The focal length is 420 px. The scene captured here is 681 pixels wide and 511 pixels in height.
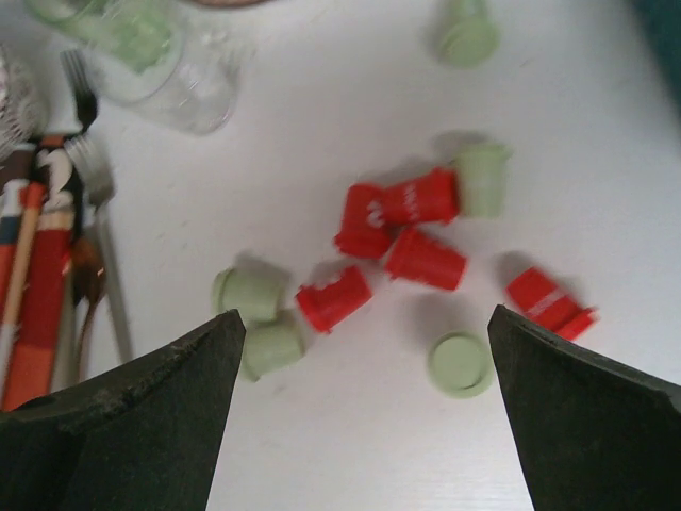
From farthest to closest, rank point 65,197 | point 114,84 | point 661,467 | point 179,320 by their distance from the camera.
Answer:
1. point 65,197
2. point 179,320
3. point 114,84
4. point 661,467

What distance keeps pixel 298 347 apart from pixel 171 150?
0.625ft

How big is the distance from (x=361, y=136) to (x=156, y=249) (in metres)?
0.18

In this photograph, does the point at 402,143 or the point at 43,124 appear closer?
the point at 402,143

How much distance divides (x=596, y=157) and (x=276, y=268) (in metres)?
0.22

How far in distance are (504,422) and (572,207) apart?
13.7 centimetres

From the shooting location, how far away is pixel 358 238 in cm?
25.4

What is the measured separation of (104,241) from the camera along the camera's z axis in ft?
1.09

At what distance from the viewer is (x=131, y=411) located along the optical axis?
75 mm

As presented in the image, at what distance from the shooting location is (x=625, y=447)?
0.233ft

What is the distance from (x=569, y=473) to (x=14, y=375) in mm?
380

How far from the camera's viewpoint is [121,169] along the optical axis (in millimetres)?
342

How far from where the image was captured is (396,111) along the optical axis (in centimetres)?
28.7

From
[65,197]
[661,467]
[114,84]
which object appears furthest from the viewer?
[65,197]

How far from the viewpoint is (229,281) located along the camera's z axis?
0.902 feet

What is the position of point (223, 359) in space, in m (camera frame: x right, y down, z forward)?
(-0.036, 0.032, 0.129)

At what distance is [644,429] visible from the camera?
6.7 centimetres

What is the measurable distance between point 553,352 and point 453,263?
0.15m

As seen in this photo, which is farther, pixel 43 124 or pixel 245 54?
pixel 43 124

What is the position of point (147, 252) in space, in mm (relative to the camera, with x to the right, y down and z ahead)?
(-153, -4, 327)

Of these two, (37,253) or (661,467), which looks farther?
(37,253)

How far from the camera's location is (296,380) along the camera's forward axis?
0.29 metres

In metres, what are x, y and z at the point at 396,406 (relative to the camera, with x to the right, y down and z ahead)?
(0.035, 0.096, 0.267)
